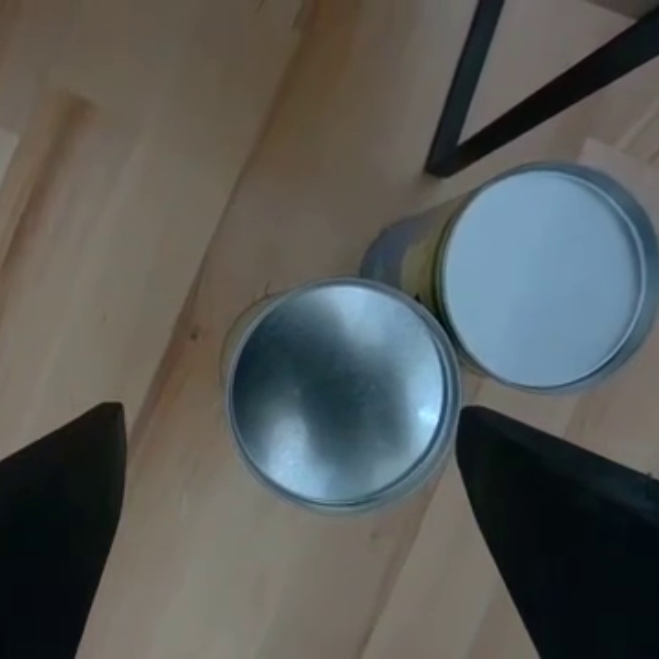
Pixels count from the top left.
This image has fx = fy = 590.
width of the can @ column 341, row 388 in scene (cm) ... 7
distance camera to the can @ column 341, row 388 (cm) ... 17
